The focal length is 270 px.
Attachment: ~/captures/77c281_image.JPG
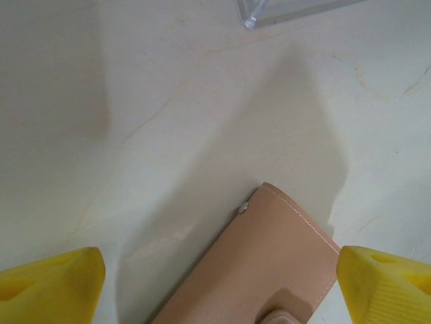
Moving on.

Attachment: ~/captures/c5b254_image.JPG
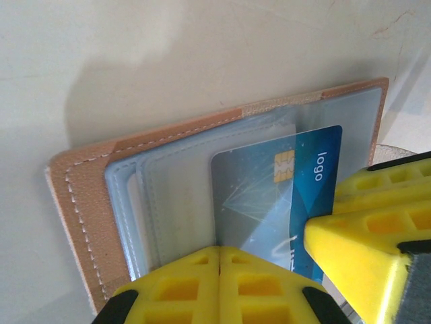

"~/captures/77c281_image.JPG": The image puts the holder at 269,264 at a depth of 0.118m.
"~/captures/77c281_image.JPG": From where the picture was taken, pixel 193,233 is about 0.124m away.
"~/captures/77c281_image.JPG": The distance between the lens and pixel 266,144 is 0.131m.
